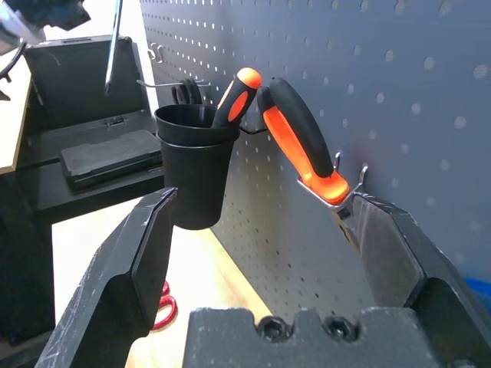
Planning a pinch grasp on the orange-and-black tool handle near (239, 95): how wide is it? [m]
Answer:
~0.024 m
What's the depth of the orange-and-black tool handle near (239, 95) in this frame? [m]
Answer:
~0.259 m
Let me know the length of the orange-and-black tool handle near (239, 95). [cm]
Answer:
~5.6 cm
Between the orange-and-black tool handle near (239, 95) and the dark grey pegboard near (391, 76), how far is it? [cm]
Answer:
~12.2 cm
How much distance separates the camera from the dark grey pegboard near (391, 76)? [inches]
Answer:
~7.0 in
